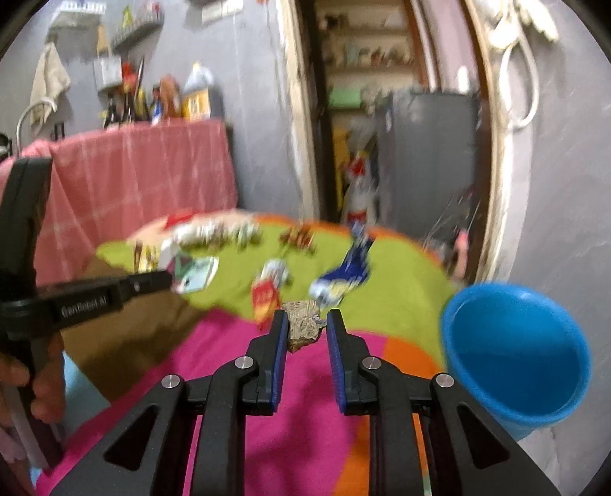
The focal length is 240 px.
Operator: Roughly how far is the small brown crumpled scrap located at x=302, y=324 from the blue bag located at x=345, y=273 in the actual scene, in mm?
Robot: 169 millimetres.
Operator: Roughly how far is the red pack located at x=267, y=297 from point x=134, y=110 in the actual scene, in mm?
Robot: 872 millimetres.
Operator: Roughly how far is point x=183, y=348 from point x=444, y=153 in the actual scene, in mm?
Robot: 1201 millimetres.
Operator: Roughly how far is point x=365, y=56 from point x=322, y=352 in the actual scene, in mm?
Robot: 2145 millimetres.
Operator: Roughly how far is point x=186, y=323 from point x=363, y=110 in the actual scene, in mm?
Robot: 1849 millimetres.
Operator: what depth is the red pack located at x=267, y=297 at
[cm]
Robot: 21.3 centimetres.
